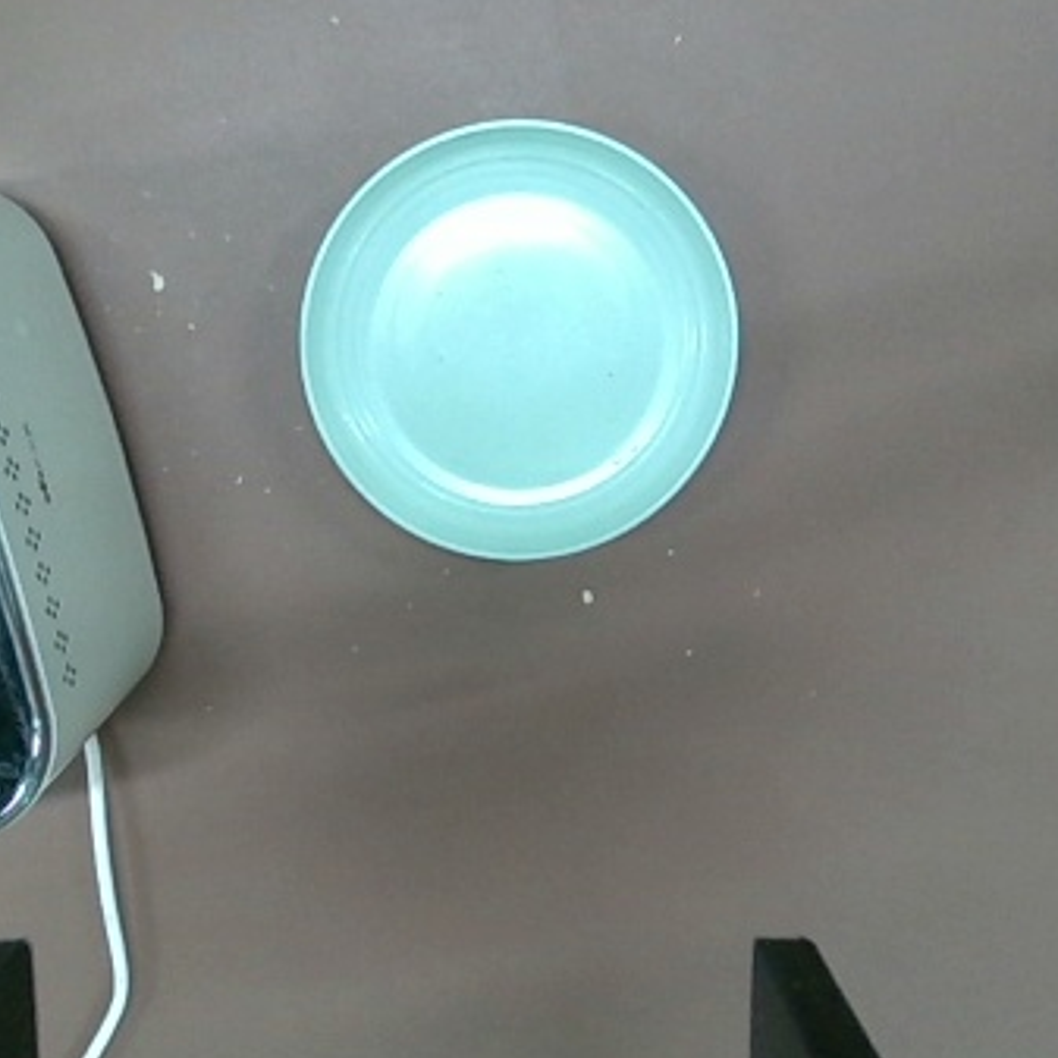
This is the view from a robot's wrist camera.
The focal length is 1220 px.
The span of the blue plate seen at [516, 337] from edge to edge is 19.7 centimeters.
